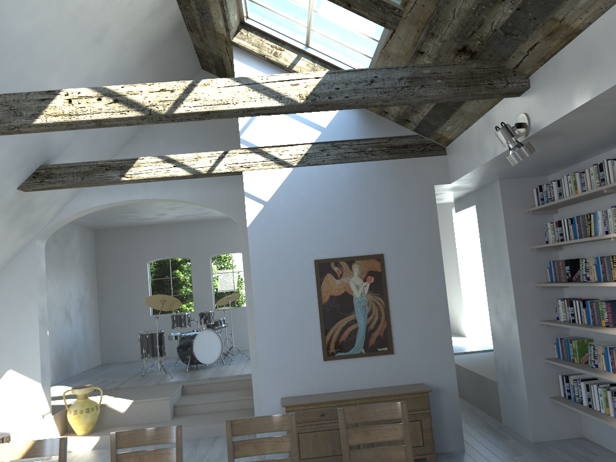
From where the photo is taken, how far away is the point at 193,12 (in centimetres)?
545

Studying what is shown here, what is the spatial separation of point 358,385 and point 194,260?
717 centimetres

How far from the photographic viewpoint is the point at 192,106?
12.2ft

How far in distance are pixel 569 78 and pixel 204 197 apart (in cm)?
466

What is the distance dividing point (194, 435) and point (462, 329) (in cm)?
595

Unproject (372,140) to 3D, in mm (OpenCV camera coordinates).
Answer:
(701, -981, 5782)

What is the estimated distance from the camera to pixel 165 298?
30.4 ft

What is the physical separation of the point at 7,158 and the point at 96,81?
112cm

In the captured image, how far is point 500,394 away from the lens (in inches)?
246

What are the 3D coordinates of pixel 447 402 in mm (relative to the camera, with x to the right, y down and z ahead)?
(1442, 1772, 5523)

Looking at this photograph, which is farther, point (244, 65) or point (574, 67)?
point (244, 65)

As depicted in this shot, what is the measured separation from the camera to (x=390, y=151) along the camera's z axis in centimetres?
578

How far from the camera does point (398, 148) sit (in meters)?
5.79

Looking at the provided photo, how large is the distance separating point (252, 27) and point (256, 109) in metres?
2.38

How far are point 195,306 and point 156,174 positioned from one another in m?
6.65

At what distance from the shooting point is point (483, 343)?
9432 mm

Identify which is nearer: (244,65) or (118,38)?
(118,38)

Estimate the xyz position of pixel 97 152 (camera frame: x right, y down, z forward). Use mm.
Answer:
(-2529, -944, 6416)

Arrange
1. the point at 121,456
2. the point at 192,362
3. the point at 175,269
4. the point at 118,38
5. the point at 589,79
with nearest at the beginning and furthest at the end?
the point at 589,79 → the point at 121,456 → the point at 118,38 → the point at 192,362 → the point at 175,269

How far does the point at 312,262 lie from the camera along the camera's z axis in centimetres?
560

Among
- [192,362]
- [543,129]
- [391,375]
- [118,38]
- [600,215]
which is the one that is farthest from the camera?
[192,362]

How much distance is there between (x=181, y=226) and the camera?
1198 centimetres

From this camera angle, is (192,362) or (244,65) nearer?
(244,65)
